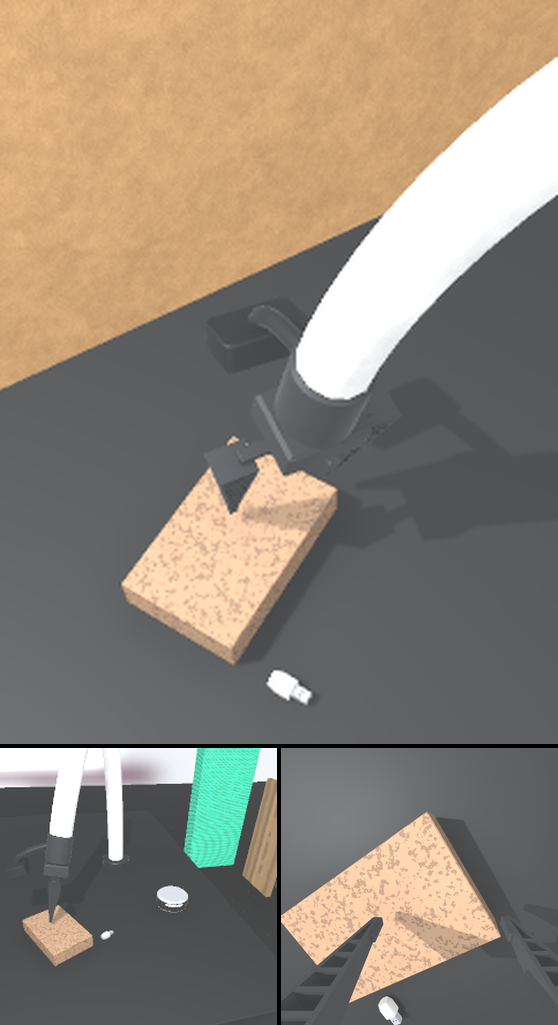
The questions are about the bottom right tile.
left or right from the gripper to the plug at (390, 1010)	left
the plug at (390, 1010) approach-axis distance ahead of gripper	1.0 cm
